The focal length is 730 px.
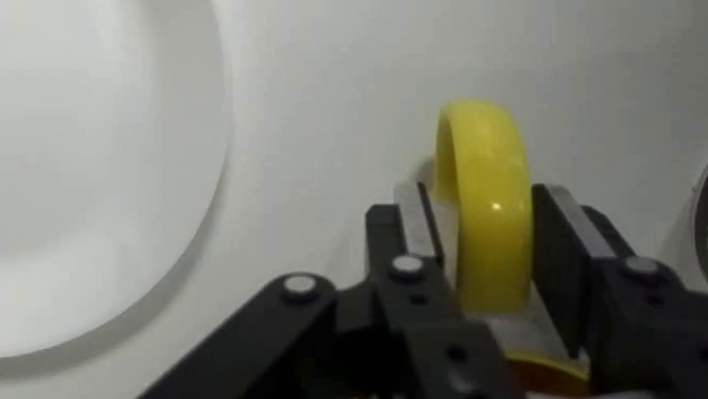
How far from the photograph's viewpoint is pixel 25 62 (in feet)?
0.711

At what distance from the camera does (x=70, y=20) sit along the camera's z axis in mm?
212

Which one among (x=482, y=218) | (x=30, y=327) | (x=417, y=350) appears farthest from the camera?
(x=30, y=327)

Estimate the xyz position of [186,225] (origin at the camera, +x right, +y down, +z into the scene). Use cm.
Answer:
(-5.1, 0.8, 22.0)

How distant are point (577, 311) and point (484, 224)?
3.0 centimetres

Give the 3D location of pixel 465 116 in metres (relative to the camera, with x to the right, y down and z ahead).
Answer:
(0.027, -0.020, 0.177)

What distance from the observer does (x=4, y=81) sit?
0.719 ft

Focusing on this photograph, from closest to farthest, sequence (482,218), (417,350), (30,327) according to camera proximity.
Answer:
(417,350) → (482,218) → (30,327)

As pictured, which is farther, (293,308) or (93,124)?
(93,124)

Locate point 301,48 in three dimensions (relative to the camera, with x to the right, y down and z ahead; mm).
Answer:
(-16, -46, 216)

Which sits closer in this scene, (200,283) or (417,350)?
(417,350)

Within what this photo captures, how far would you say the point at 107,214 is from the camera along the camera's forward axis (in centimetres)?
23.1

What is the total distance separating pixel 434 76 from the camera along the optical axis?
0.218 metres

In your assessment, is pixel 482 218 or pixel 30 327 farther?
pixel 30 327

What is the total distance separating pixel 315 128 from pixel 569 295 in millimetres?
108

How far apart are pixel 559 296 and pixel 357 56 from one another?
0.333 feet

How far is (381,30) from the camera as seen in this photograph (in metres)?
0.213

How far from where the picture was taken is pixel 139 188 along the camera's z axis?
226 mm

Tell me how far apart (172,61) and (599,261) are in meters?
0.137

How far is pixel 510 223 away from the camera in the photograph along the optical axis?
15.7 centimetres

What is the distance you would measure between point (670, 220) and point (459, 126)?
0.097m

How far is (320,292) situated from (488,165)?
60mm

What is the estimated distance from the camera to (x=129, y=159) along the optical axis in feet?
0.738
